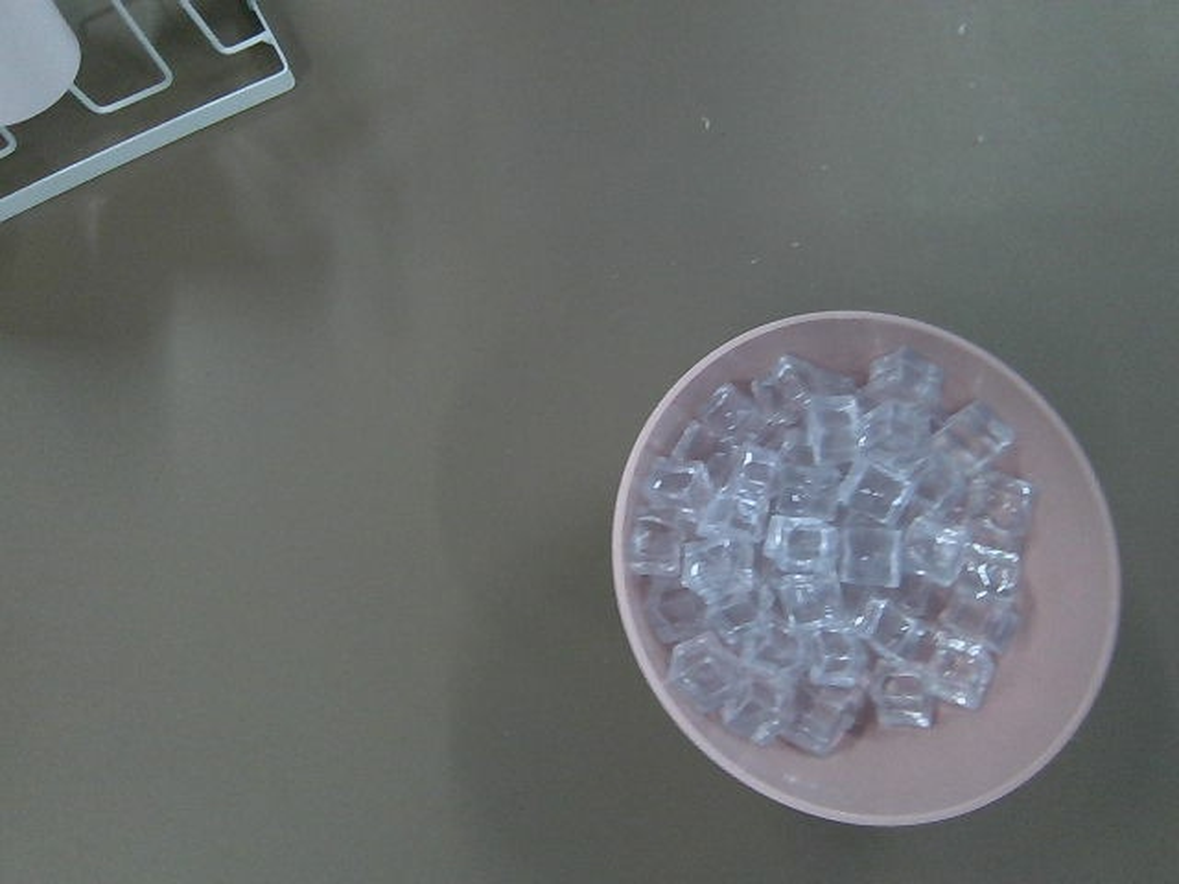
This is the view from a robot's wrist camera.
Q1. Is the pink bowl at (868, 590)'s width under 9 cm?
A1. no

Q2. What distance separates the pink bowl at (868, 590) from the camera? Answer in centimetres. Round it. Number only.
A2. 37

